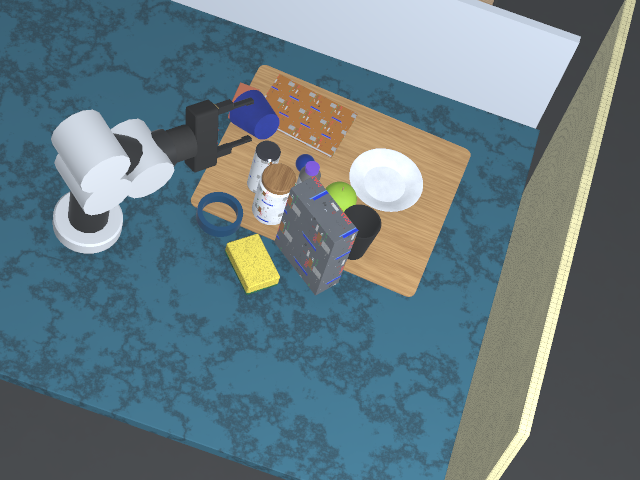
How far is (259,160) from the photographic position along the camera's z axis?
134.70 inches

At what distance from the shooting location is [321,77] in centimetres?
372.1

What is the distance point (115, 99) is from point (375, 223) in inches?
25.26

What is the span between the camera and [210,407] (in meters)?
3.248

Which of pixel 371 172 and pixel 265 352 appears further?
pixel 371 172

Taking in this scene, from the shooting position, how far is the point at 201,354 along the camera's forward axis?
3305mm

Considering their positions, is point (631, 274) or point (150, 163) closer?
point (150, 163)

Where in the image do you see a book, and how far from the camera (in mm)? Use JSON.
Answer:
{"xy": [309, 116], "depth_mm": 3644}

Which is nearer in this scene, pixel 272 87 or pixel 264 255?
pixel 264 255

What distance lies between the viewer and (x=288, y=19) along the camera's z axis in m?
3.899

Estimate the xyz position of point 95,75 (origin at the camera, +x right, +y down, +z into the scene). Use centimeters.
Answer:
(-49.2, -36.1, 361.1)

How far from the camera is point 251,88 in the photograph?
3.589m

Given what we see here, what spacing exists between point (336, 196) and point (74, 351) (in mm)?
647

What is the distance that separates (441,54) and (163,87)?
672 mm

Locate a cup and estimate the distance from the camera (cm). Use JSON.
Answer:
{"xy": [365, 226], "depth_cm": 347.1}

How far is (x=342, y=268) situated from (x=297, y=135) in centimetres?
37.6

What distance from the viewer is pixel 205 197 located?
136.52 inches

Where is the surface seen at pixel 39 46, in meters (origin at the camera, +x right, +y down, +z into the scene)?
(-0.617, -0.426, 3.624)

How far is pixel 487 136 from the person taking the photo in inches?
146.46
